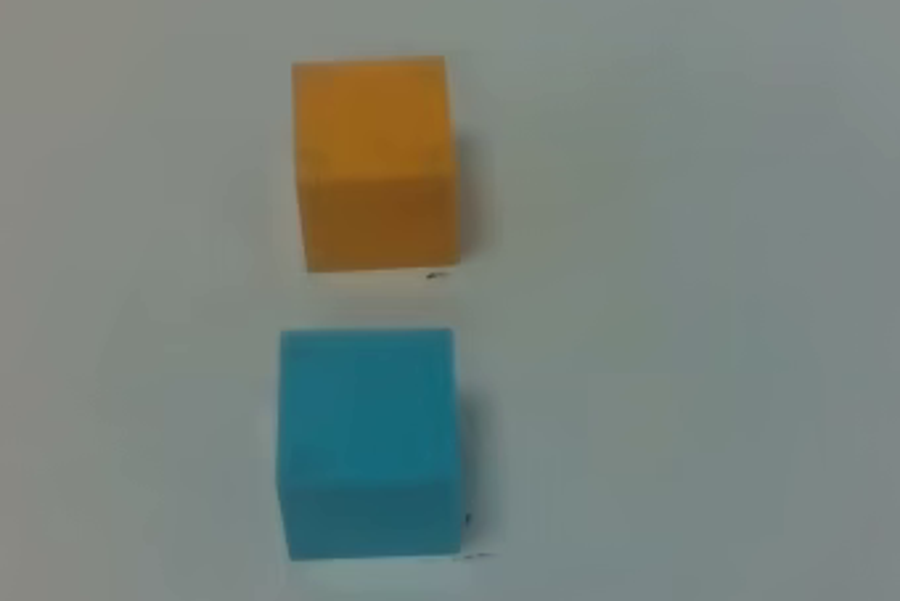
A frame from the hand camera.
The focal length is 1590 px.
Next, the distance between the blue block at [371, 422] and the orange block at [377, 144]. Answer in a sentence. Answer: The distance of the blue block at [371, 422] from the orange block at [377, 144] is about 3.3 inches.
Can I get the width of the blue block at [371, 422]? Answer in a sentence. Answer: A grasp on the blue block at [371, 422] requires a jaw opening of about 1.6 inches.
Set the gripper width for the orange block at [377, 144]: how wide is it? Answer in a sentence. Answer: The orange block at [377, 144] measures 1.6 inches across.
